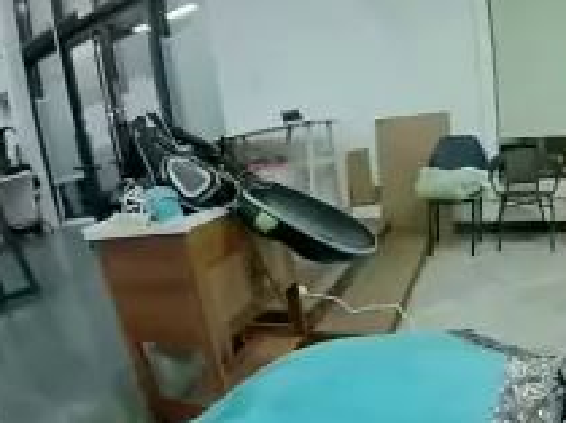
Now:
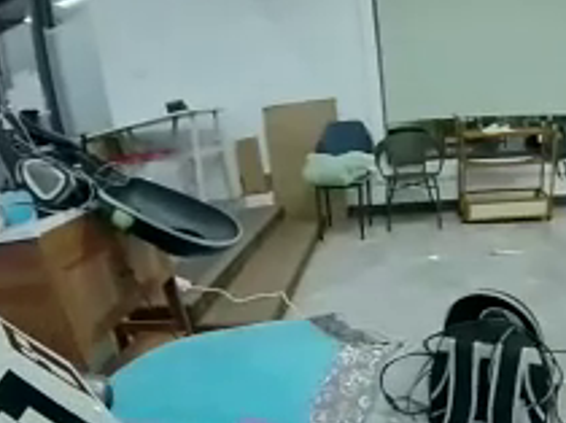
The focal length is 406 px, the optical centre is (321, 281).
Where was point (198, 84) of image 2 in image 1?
[312, 94]
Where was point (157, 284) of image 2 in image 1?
[282, 288]
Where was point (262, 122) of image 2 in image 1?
[374, 134]
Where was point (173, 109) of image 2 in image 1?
[289, 118]
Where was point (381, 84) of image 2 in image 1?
[495, 100]
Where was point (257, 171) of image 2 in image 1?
[366, 182]
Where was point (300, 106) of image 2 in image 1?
[413, 119]
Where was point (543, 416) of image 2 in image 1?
out of view
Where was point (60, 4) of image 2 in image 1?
[172, 14]
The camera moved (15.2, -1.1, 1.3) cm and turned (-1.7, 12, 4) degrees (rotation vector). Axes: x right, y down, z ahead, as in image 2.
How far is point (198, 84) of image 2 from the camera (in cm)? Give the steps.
Match in image 1: (312, 94)
Lens distortion: too large to triangulate
Depth ≈ 317.7 cm
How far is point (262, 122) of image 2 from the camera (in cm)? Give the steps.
Match in image 1: (374, 134)
Lens distortion: too large to triangulate
Depth ≈ 323.8 cm
